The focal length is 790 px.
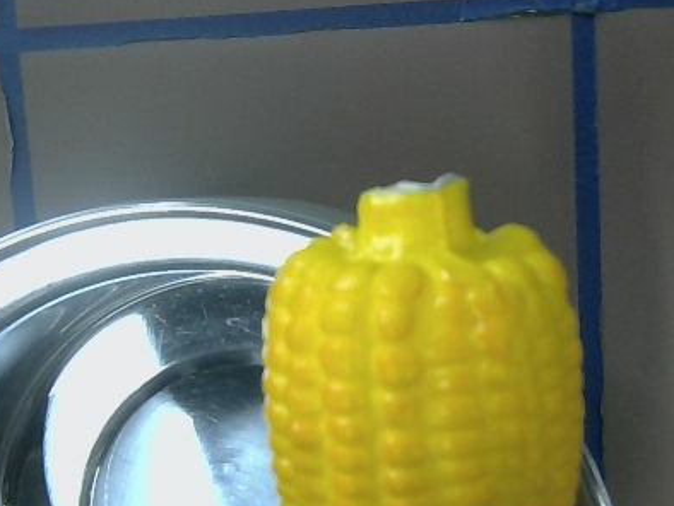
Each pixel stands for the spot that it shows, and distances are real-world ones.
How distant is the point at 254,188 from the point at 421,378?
0.225 metres

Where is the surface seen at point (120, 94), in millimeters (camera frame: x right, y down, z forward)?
(-89, -65, 334)

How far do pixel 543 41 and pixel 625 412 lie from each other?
0.155m

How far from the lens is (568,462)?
126 mm

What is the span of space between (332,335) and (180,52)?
0.241 meters

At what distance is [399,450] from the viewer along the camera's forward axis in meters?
0.116

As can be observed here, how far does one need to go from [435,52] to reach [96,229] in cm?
17.9

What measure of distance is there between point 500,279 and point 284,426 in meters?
0.041

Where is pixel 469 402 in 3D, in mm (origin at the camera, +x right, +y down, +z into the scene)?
(19, 22, 115)

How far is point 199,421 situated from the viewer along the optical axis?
302 mm

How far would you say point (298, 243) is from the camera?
19.0 cm

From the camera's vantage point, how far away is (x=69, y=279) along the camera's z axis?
0.200 m

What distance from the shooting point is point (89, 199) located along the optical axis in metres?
0.335

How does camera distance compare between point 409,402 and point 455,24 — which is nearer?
point 409,402

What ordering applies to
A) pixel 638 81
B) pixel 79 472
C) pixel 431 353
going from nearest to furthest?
pixel 431 353
pixel 79 472
pixel 638 81

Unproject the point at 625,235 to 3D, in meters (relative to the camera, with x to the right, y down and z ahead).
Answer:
(0.117, -0.007, 0.322)

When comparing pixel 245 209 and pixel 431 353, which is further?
pixel 245 209

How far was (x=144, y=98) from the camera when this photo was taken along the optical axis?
333 mm

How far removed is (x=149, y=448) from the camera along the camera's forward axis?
30.3 centimetres

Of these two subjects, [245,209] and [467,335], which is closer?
[467,335]

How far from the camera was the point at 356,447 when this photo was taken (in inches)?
4.65

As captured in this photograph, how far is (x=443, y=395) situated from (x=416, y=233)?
1.00 inches

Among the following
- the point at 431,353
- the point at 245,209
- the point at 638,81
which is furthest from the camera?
the point at 638,81
